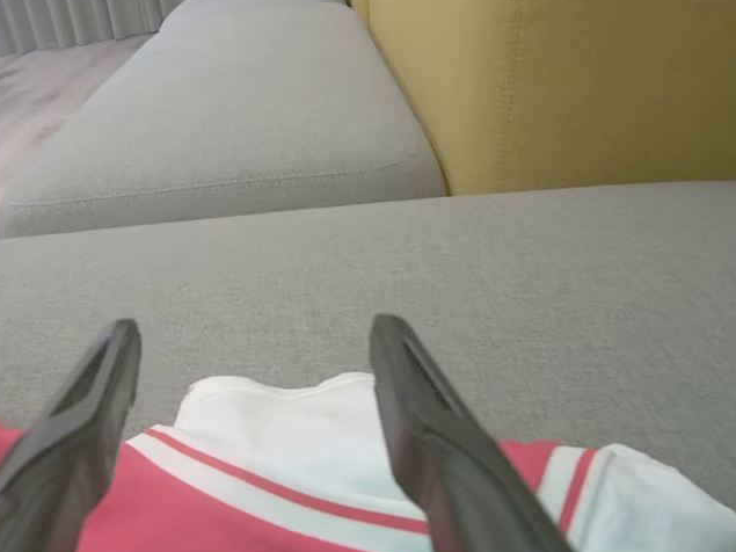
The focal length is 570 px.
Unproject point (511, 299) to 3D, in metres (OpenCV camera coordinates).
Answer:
(0.082, 0.014, 0.358)

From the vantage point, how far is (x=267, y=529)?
0.599 feet

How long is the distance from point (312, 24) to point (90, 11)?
2.92 m

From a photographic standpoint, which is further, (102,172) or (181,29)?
(181,29)

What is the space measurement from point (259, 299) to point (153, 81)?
716mm

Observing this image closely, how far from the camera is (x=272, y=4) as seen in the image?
1.59m

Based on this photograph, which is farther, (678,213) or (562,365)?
(678,213)

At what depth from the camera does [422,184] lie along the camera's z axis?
693 mm

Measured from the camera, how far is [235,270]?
39.0 centimetres

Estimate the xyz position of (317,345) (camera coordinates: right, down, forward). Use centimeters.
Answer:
(-2.9, 3.9, 32.1)

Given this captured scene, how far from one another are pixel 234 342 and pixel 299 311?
46 mm

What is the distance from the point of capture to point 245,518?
0.19 meters

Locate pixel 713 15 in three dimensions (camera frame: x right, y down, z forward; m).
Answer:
(0.287, -0.220, 0.546)

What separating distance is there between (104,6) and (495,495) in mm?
4092

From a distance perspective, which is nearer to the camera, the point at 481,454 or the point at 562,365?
the point at 481,454

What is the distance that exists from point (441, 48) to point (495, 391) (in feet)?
1.77

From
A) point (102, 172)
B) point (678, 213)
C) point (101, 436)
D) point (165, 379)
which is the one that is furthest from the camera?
point (102, 172)

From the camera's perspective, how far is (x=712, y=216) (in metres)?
0.46

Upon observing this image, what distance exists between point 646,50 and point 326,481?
1.689 feet

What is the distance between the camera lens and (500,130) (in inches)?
23.99

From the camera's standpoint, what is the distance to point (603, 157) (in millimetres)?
609

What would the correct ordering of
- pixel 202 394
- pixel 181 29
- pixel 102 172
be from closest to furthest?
pixel 202 394 < pixel 102 172 < pixel 181 29

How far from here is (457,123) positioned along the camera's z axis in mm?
674
